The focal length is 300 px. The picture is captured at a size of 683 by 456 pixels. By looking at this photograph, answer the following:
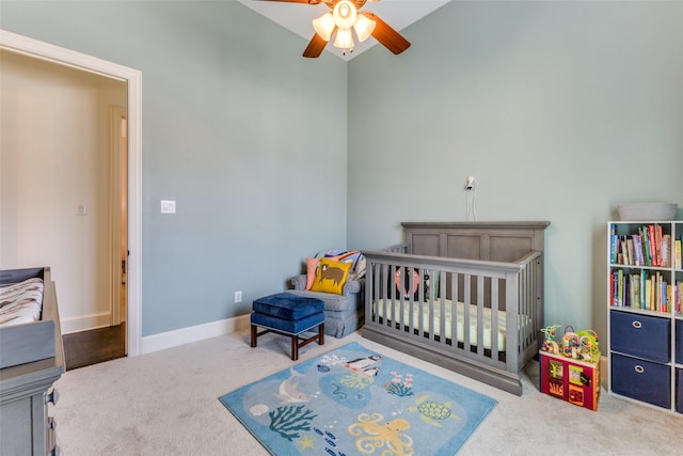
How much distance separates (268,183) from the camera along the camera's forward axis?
3.32 meters

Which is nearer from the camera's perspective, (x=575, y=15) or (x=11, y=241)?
(x=575, y=15)

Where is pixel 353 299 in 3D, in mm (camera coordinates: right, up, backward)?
(127, -740, -3061)

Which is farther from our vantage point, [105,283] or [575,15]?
[105,283]

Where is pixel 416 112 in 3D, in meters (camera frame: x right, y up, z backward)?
(0.84, 1.29, -3.30)

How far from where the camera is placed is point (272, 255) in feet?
11.1

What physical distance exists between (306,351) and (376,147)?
2.52 meters

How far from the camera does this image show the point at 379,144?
3.72 meters

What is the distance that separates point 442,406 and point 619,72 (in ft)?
8.51

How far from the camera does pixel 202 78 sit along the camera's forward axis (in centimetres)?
281

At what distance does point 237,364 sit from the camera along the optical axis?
2.33 metres

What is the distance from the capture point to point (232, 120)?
3.00m

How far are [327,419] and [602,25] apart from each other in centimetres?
327

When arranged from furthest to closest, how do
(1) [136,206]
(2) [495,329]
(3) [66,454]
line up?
(1) [136,206] → (2) [495,329] → (3) [66,454]

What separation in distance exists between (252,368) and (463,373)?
1.58 meters

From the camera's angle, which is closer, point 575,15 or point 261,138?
point 575,15

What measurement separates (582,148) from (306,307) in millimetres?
2489

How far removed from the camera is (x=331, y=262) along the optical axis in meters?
3.18

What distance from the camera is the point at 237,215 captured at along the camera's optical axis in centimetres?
308

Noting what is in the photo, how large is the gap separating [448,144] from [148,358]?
3354mm

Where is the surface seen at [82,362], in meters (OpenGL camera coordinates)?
(-2.07, -1.08, -2.37)

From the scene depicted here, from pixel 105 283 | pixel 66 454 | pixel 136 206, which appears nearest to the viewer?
pixel 66 454

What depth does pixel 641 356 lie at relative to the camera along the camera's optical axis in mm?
1812
